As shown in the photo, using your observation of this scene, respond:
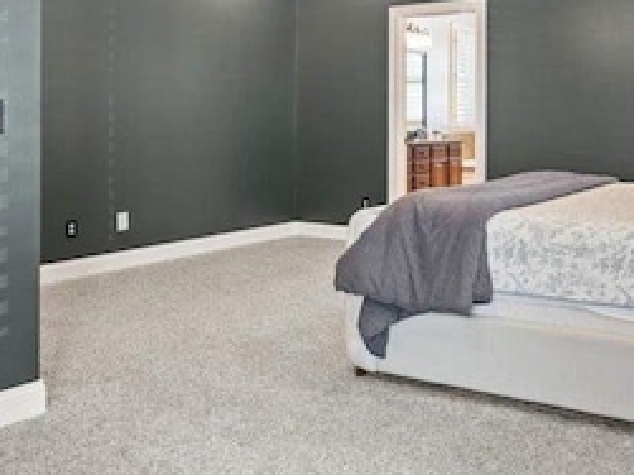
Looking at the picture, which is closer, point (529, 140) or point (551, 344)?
point (551, 344)

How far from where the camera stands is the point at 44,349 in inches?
159

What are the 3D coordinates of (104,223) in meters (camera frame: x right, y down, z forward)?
(-1.42, -0.13, 5.88)

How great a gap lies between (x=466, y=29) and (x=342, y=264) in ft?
24.1

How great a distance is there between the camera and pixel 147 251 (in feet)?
20.2

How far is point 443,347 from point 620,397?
70 cm

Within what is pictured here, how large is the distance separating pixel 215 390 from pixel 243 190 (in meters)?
3.67

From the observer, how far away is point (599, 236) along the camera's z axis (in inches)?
108

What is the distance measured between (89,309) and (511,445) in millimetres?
2893

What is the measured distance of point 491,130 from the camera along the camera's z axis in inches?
243

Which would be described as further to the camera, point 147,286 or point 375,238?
point 147,286

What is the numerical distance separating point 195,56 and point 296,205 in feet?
5.70

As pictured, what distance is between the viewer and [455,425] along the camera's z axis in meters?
2.86

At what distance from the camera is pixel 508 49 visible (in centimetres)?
601

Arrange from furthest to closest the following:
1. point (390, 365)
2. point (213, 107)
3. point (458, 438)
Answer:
point (213, 107), point (390, 365), point (458, 438)

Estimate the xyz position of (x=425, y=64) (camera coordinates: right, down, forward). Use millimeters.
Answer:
(1349, -2142, 9605)

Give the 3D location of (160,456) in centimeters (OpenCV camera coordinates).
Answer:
(-47, 67, 276)

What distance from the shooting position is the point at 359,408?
10.1 feet

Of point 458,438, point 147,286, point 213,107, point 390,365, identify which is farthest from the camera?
point 213,107

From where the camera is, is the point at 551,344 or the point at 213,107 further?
the point at 213,107

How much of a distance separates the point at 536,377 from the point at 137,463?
1.35m

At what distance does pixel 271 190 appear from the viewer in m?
7.15

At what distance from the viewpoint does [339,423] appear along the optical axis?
116 inches
